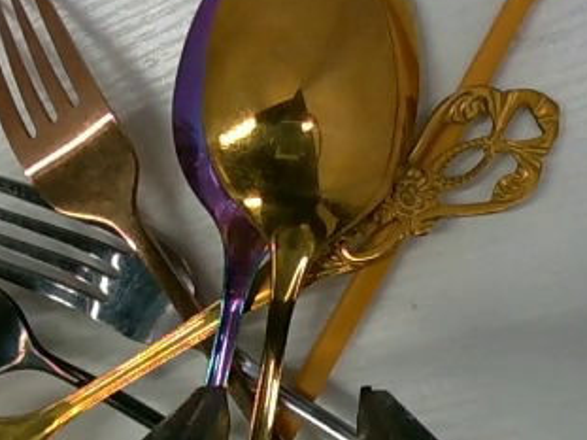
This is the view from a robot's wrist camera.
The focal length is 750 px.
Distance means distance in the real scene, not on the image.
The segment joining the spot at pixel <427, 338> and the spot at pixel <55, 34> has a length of 10.5 cm.
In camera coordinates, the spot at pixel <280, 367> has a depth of 16.2 cm.
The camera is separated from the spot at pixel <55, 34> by 16.4 cm.
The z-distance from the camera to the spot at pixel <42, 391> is 18.9 cm.
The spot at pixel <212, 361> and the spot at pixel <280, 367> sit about 1.5 cm from each other.
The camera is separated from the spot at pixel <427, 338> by 16.6 cm.
